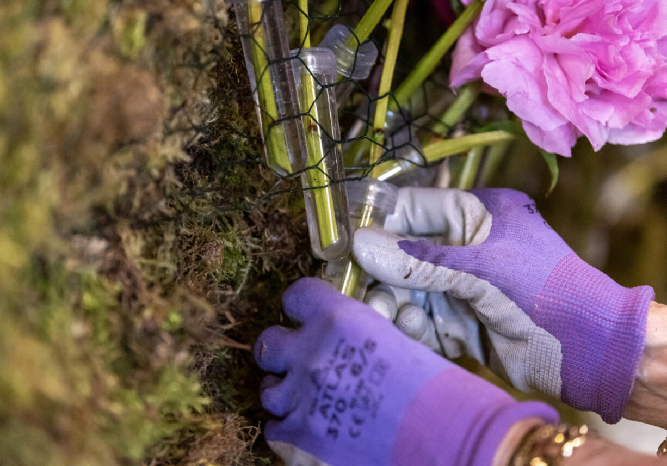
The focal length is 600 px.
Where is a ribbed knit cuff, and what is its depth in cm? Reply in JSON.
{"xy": [594, 335], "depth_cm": 31.0}
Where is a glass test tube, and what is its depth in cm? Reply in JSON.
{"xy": [321, 153], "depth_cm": 32.5}
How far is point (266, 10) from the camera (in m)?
0.298
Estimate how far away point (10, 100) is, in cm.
22.9
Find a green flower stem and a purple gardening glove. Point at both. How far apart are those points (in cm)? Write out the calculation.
Green flower stem: at (318, 165), depth ≈ 32.2 cm
Purple gardening glove: at (516, 292), depth ≈ 32.0 cm
Difference in the image plane ≈ 12.6 cm
Depth difference = 32.2 - 32.0 = 0.2 cm
Straight-line distance = sqrt(difference in the image plane^2 + depth difference^2) = sqrt(12.6^2 + 0.2^2) = 12.6 cm
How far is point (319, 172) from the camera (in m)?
0.323
